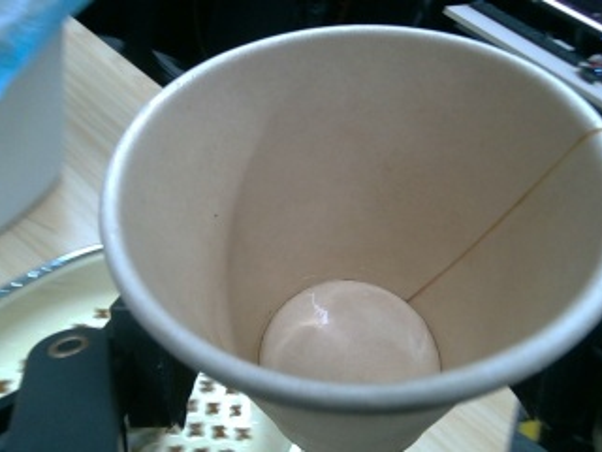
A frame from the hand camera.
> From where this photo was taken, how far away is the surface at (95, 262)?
19.9 centimetres.
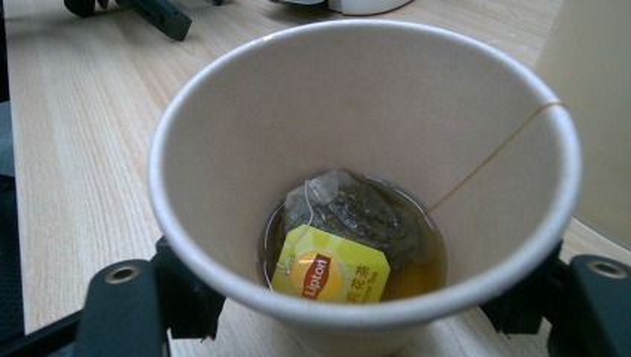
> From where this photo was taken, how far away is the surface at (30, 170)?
17.6 centimetres.
